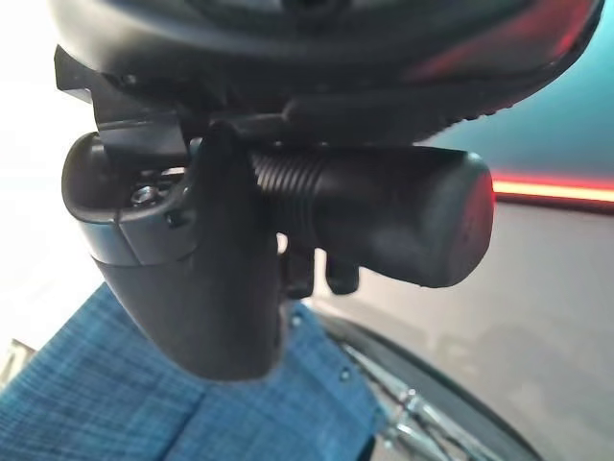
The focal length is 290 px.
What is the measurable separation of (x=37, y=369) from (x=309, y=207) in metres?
0.11

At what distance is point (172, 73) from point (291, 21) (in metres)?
0.02

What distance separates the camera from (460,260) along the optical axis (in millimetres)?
72

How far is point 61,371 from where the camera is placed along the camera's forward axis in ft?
0.35

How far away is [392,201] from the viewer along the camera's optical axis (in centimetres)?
6.8

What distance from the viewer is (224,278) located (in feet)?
0.23

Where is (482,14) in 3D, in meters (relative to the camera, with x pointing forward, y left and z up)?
(0.045, -0.027, 0.035)

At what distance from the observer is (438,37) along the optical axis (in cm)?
4.3

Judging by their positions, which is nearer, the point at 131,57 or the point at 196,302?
the point at 131,57

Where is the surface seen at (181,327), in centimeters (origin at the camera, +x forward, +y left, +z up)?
(7.6, 3.3, -2.3)

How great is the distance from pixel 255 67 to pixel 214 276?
1.77 inches

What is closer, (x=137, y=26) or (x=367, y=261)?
(x=137, y=26)

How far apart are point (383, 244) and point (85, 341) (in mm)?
120

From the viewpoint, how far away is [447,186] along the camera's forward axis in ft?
0.22

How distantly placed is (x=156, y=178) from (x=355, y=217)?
4.6cm

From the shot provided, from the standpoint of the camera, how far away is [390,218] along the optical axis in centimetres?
6.9

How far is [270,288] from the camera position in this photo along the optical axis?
3.39 inches

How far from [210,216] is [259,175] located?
0.078 ft

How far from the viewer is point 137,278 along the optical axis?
0.214ft

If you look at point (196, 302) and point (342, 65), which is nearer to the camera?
point (342, 65)

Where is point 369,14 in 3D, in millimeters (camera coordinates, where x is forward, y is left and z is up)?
(44, -10, 35)
